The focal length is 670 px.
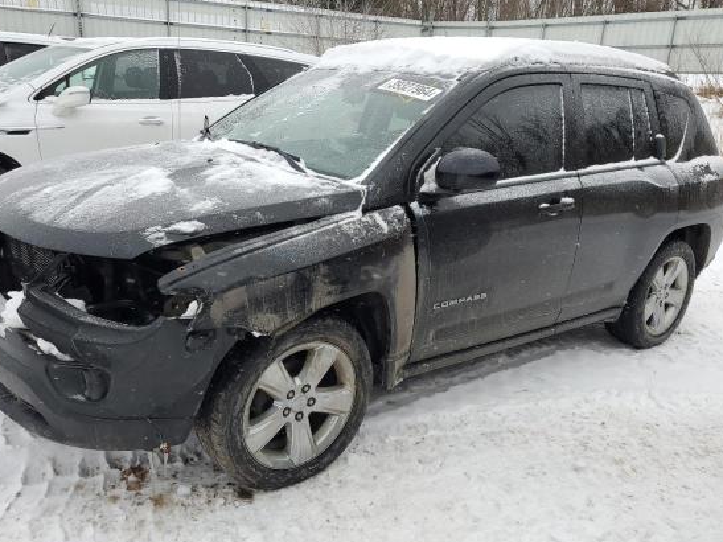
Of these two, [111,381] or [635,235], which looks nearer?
[111,381]

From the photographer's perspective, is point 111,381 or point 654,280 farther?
point 654,280

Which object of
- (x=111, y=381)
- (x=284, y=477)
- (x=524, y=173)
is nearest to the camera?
(x=111, y=381)

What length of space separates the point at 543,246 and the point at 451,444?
1.13 metres

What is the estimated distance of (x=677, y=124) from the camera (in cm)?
440

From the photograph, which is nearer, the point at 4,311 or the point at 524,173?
the point at 4,311

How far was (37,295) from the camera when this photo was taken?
246cm

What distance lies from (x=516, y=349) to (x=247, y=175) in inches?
90.0

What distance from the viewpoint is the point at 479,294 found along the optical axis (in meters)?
3.30

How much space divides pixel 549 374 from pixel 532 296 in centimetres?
73

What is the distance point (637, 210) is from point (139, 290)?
2872 mm

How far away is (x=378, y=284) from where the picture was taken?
282cm

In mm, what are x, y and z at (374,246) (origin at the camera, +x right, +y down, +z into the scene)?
(54, -101, 2784)

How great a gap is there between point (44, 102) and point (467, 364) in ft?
14.2

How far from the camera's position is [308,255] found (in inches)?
101

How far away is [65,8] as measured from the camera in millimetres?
18125

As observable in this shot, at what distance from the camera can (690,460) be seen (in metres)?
3.27

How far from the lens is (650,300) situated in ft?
14.7

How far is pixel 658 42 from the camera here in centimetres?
2181

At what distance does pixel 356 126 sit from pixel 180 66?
3800 mm

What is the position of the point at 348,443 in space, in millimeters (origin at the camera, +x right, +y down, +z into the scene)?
(-60, 777, 2994)

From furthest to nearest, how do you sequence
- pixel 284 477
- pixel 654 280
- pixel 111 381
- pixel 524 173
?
1. pixel 654 280
2. pixel 524 173
3. pixel 284 477
4. pixel 111 381

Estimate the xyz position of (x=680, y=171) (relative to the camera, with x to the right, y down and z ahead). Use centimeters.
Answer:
(201, -63, 431)
